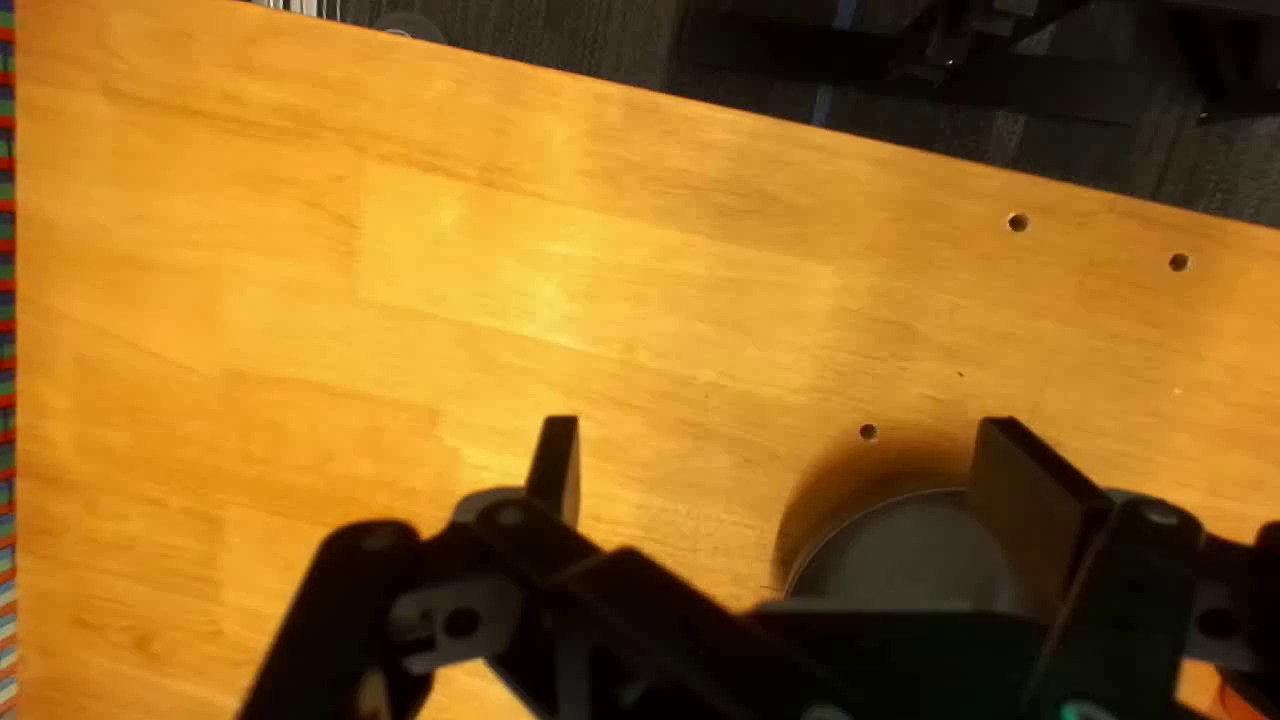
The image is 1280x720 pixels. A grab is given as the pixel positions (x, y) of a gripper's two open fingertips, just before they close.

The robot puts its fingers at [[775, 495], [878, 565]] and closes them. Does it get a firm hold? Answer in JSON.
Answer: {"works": true}

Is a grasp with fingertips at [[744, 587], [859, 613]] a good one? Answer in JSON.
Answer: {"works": false, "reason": "misses"}

